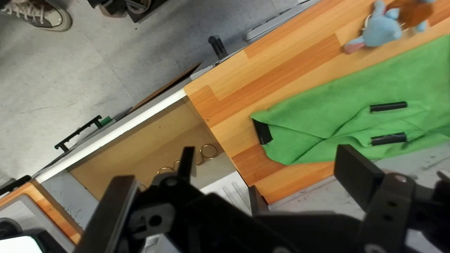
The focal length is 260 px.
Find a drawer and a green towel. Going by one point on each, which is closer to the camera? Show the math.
Drawer: pixel (144, 150), depth ≈ 52.8 cm
Green towel: pixel (322, 118), depth ≈ 41.9 cm
Depths: 41.9 < 52.8
Closer: green towel
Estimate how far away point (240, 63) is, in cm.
39.3
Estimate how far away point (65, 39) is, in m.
0.952
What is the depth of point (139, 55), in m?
0.965
